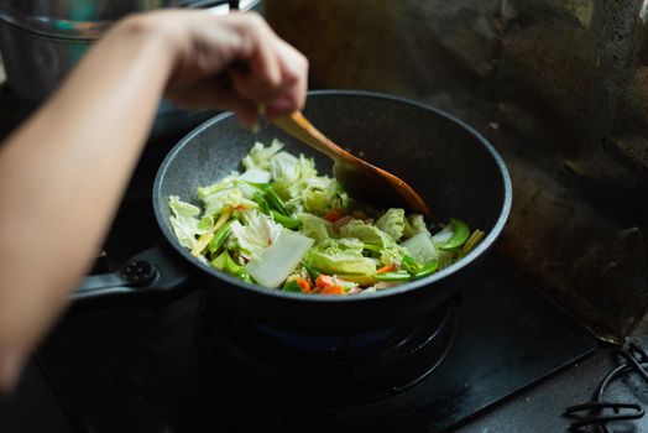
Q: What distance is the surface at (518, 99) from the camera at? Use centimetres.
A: 94.4 cm
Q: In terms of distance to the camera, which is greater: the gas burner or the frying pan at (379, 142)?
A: the frying pan
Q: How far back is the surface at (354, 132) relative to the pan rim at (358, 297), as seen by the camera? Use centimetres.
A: 24.1 cm
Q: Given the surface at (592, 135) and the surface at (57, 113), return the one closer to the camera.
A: the surface at (57, 113)
